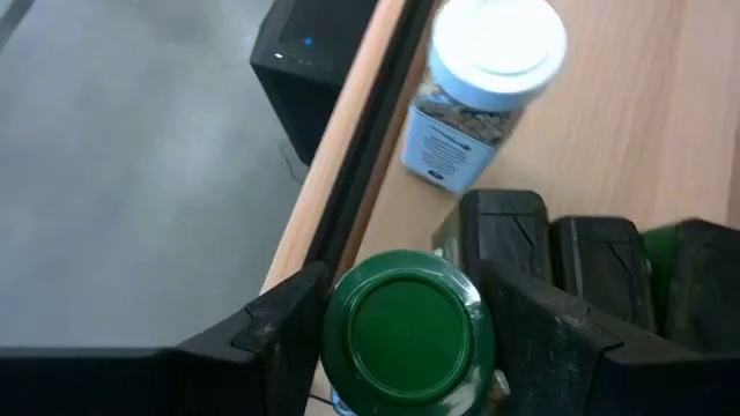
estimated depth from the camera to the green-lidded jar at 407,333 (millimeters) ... 86
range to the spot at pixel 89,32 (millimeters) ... 1304
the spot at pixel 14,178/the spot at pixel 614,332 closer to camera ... spot at pixel 614,332
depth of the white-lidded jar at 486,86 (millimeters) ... 115
